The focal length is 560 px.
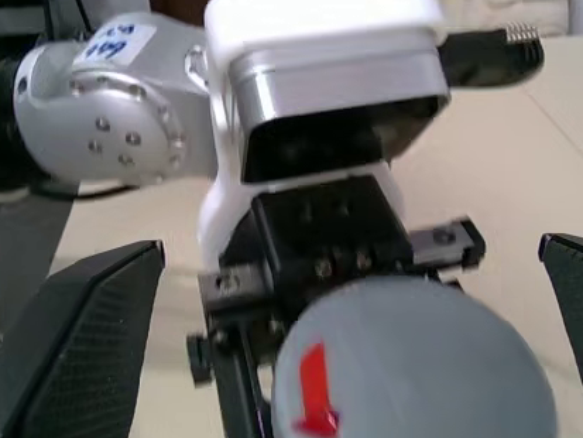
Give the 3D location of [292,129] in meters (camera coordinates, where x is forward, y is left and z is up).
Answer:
(0.112, 0.000, 0.018)

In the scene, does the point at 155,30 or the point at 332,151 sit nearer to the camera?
the point at 332,151

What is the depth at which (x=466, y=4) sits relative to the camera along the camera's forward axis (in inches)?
38.74

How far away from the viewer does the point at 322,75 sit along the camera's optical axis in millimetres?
107

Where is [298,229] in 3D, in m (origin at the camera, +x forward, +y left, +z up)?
(0.138, -0.002, -0.003)

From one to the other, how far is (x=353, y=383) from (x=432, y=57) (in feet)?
0.217

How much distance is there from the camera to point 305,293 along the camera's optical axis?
132 mm

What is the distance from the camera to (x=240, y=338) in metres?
0.138

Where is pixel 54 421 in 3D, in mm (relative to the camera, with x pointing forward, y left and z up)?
(65, 27, -23)

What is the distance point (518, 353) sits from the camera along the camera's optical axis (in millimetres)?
95

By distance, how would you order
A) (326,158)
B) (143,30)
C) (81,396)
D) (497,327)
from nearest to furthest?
(81,396), (497,327), (326,158), (143,30)

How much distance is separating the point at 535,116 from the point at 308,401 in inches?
19.15

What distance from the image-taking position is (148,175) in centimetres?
22.6

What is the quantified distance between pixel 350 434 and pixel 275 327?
6.1 cm

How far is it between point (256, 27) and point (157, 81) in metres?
0.105

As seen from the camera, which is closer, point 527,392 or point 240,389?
point 527,392

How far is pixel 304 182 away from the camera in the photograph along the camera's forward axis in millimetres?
148

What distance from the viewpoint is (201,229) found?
18.6 cm

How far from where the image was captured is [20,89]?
0.220m

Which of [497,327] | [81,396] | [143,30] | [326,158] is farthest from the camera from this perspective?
[143,30]

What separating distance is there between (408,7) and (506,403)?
0.243 ft
